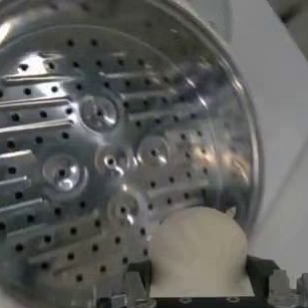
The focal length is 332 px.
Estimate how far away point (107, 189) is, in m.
0.34
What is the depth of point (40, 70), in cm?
31.1
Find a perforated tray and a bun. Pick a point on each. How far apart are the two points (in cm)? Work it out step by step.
Perforated tray: at (78, 170), depth ≈ 32.5 cm
Bun: at (199, 246), depth ≈ 21.9 cm
Offset in the image plane ≈ 12.7 cm
Depth offset = 32.5 - 21.9 = 10.6 cm
Distance = √(offset in the image plane² + depth offset²) = √(12.7² + 10.6²) = 16.5 cm
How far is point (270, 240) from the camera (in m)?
0.61
